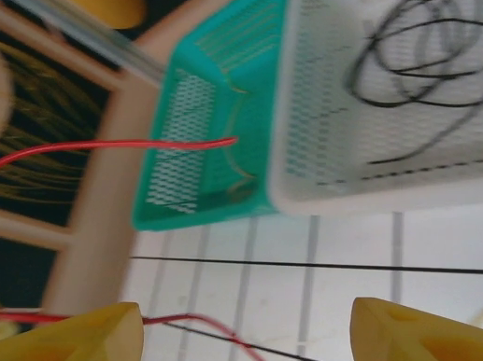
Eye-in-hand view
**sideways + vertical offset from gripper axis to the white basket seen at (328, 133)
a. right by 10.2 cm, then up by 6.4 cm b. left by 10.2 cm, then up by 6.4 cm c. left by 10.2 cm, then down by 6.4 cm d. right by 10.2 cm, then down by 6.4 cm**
d

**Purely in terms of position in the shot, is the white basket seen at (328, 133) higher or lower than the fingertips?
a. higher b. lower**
a

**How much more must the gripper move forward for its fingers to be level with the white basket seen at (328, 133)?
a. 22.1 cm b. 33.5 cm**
b

